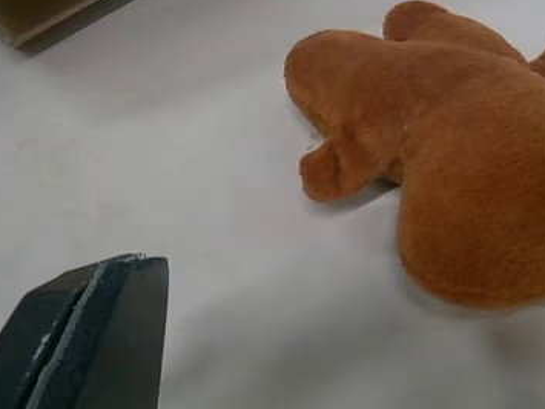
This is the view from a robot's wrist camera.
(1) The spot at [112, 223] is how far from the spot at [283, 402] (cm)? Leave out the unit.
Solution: 6.9
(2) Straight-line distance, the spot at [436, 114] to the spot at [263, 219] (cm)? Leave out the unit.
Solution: 5.3
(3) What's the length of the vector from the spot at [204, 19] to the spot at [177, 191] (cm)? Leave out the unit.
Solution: 7.6
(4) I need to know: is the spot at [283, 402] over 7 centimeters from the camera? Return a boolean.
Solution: true
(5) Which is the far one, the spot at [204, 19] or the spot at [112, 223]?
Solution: spot at [204, 19]
